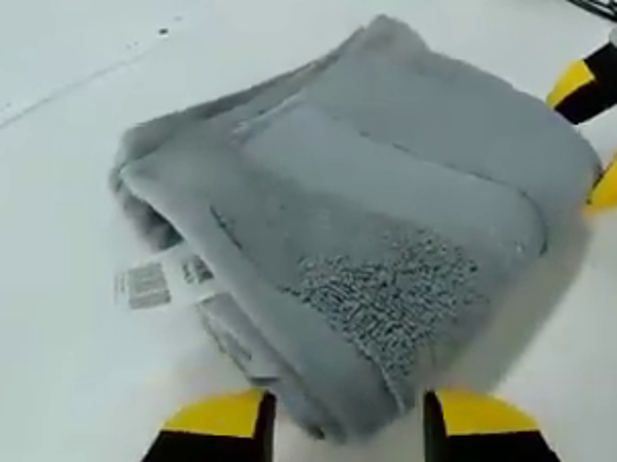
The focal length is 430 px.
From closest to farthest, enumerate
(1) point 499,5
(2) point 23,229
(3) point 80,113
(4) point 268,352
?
(4) point 268,352, (2) point 23,229, (3) point 80,113, (1) point 499,5

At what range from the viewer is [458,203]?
14.8cm

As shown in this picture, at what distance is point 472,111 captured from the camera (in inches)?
7.12

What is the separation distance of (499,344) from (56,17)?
532mm

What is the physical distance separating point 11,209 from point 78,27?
261 mm

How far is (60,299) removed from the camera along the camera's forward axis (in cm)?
17.6

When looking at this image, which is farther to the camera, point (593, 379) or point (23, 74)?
point (23, 74)

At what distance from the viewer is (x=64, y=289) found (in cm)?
17.9

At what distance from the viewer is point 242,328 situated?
125 mm

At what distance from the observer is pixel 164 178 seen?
0.532ft

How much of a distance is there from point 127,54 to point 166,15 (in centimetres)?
8.2

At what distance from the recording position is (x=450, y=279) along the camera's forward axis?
0.129m

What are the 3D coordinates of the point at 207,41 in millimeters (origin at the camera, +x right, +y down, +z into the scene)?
(-88, -153, 328)

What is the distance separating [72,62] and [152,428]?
316 millimetres

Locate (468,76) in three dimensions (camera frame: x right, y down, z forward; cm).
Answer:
(7.8, -7.6, 19.3)

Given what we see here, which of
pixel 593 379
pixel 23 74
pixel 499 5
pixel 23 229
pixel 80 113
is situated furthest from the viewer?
pixel 499 5

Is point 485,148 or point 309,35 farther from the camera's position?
point 309,35

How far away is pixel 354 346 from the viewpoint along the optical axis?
0.384 feet

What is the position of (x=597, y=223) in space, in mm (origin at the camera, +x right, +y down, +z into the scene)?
(159, -1, 201)

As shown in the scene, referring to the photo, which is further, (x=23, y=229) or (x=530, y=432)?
(x=23, y=229)

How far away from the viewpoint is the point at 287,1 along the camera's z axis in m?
0.385

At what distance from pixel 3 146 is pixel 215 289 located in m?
0.236

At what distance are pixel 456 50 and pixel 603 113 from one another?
5.26 inches
